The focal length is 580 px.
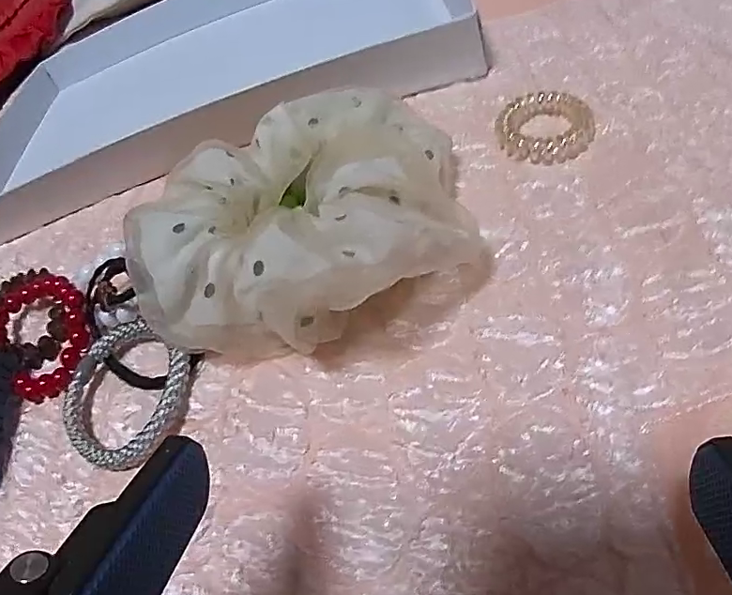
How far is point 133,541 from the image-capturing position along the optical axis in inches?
3.24

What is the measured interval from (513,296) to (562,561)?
0.280 ft

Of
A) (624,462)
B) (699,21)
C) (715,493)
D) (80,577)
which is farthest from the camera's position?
(699,21)

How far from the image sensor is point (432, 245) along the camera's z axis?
17.0cm

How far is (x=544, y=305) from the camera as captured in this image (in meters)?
0.175

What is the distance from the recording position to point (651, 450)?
0.136m

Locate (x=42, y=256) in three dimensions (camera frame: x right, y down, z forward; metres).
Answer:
(-0.176, -0.020, 0.278)

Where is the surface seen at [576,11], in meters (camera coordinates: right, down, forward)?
(0.114, -0.161, 0.280)

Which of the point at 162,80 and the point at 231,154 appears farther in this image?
the point at 162,80

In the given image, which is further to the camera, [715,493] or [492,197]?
[492,197]

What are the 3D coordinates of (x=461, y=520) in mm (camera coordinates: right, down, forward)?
(24, 58, 142)

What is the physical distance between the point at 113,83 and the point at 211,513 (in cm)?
36.5

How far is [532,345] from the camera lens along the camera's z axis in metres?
0.167

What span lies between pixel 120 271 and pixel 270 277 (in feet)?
0.340

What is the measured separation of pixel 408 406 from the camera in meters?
0.168

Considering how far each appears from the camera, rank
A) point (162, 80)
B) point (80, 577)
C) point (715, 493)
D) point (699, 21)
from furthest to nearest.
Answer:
point (162, 80), point (699, 21), point (715, 493), point (80, 577)

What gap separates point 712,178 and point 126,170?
27.3cm

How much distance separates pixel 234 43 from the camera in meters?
0.370

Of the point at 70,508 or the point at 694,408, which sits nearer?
the point at 694,408

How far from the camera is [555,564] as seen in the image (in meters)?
0.127

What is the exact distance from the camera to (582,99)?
0.759ft

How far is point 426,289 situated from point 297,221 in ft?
0.168
